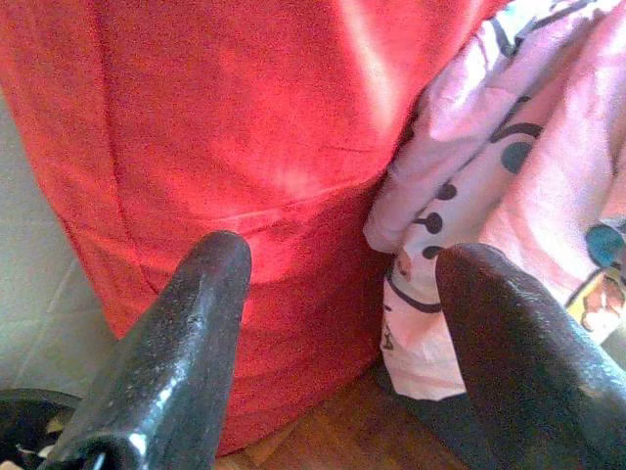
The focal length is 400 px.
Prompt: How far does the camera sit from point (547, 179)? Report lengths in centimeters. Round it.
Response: 26 centimeters.

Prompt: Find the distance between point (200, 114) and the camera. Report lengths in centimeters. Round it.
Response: 16 centimeters.

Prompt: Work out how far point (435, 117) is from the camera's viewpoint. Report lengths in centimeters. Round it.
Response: 33 centimeters.

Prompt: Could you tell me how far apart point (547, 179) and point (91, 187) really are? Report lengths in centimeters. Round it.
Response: 27 centimeters.

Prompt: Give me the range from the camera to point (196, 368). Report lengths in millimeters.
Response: 61 millimeters.

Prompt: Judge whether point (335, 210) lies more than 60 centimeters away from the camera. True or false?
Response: False.

